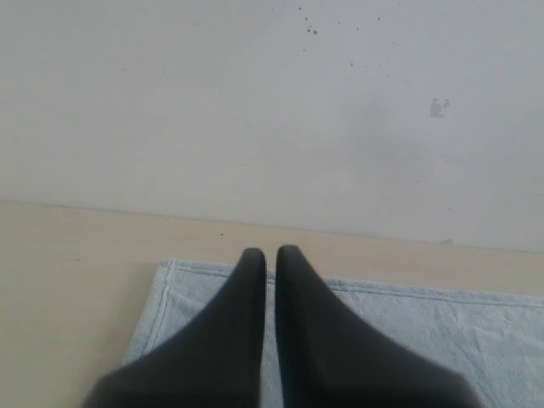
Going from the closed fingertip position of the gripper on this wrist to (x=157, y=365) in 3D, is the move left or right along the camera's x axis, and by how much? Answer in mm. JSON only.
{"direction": "left", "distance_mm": 18}

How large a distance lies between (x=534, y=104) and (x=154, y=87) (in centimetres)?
58.6

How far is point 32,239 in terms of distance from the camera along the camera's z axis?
1.915ft

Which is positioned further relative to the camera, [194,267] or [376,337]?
[194,267]

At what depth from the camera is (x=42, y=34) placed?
59.9 centimetres

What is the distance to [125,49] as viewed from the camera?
61.0 cm

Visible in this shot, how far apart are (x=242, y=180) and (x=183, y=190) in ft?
0.33

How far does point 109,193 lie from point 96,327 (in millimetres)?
297

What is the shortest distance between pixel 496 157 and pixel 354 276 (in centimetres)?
31.9

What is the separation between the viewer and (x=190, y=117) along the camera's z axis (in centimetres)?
64.7

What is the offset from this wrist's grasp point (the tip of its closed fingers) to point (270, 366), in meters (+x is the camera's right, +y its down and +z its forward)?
(-0.001, 0.145, 0.289)

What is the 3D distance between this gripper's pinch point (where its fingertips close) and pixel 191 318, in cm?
37.5

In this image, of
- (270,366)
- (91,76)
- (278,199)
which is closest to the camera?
(270,366)

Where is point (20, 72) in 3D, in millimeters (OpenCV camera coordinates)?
(-364, -164, 616)

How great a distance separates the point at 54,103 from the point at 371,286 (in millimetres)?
531

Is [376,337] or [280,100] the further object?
[280,100]

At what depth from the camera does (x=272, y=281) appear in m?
0.11

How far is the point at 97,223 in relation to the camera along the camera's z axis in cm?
64.7

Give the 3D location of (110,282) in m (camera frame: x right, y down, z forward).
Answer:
(-0.193, 0.118, 0.510)

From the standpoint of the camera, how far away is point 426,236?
734 mm

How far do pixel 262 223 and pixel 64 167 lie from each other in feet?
1.08

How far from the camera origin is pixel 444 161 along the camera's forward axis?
2.253 feet

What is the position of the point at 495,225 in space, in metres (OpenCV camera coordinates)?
(0.390, 0.070, 0.731)

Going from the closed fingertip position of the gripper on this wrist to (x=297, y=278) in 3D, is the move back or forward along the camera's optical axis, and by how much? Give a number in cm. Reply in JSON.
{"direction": "back", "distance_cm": 2.5}

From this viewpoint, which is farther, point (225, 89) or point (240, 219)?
point (240, 219)

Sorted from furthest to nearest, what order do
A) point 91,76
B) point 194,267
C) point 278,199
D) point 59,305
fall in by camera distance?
1. point 278,199
2. point 91,76
3. point 194,267
4. point 59,305

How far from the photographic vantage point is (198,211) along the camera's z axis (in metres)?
0.70
